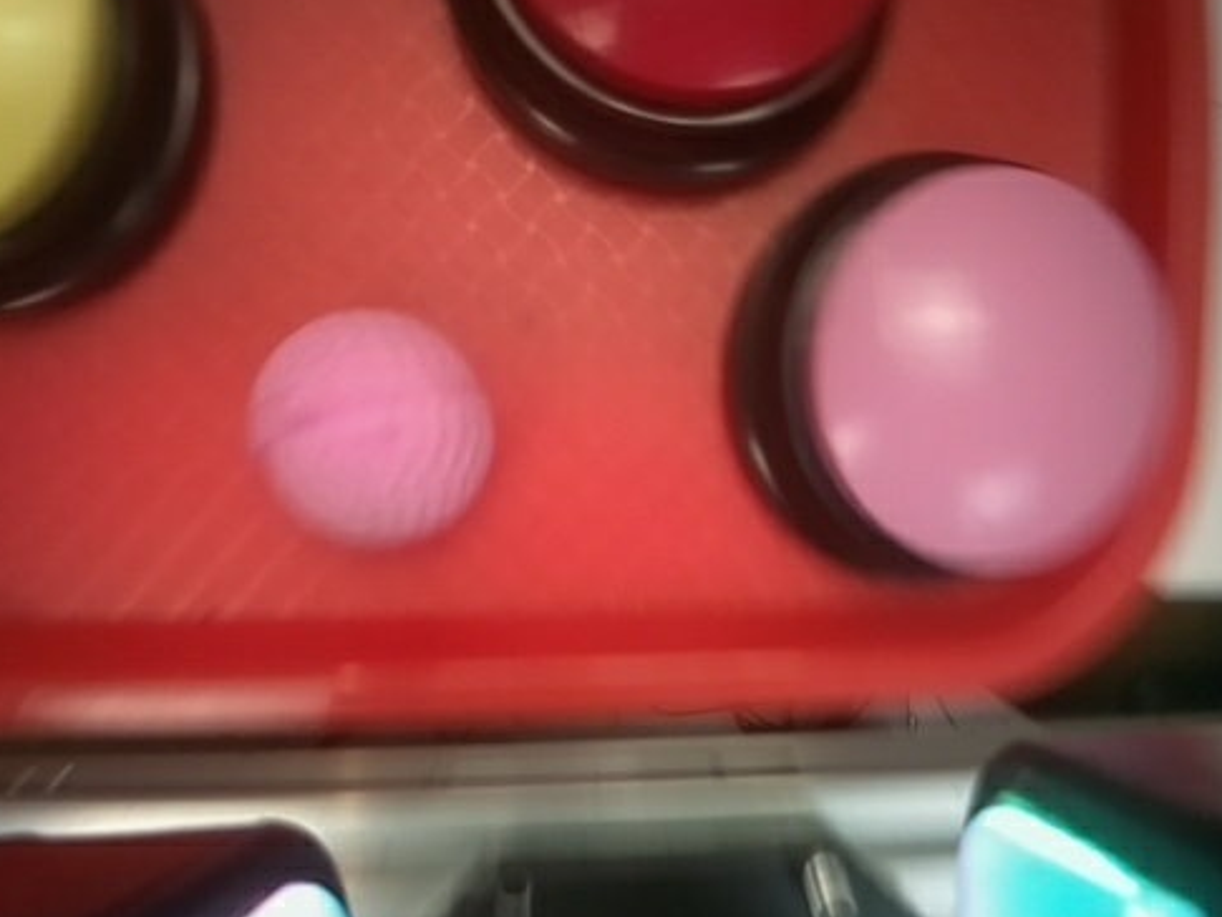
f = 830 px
If I'm facing the camera, should I look to my right or left of the pink button at (991, 381) to find the ball at (369, 411)?
Options: left | right
Answer: right
From the viewpoint of someone facing the lens, which side is the ball at (369, 411) on when compared to the pink button at (991, 381), right or left?
Options: right | left
Answer: right
If a lidar swept both from the same distance, which of the ball at (369, 411) or the pink button at (991, 381) would it hit with more beams?
Options: the pink button | the ball
Answer: the pink button
